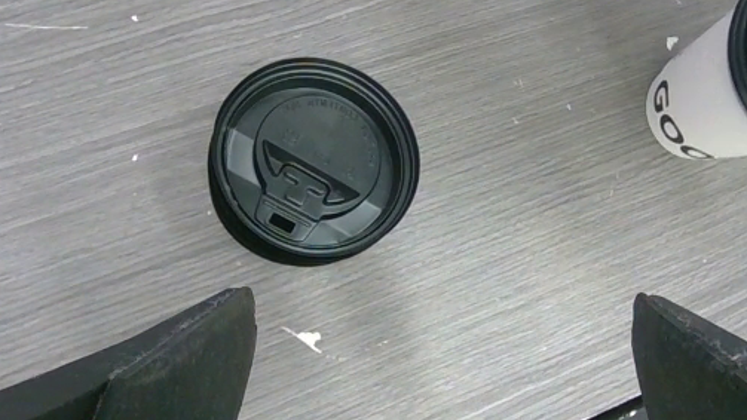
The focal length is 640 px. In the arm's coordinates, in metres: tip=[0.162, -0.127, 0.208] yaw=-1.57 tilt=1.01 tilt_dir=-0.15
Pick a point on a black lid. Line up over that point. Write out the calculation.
Black lid: at (315, 143)
Going straight down, the gripper lands at: (363, 304)
Error right in the picture: about -0.027 m
Error up in the picture: about 0.075 m
Picture right, in the arm's axes = (cos(yaw), sin(yaw)) = (cos(-1.57), sin(-1.57)) = (0.001, -1.000)
Picture up, in the arm's axes = (-sin(yaw), cos(yaw)) = (1.000, 0.001)
Move = error right * picture right + error up * picture up = -0.027 * (0.001, -1.000) + 0.075 * (1.000, 0.001) = (0.075, 0.027) m
Target = tip + move = (0.162, -0.127) + (0.075, 0.027) = (0.237, -0.100) m
Length of the move = sqrt(0.075^2 + 0.027^2) = 0.080 m
Lined up before moving (within 0.02 m)? 0.080 >= 0.02, so no
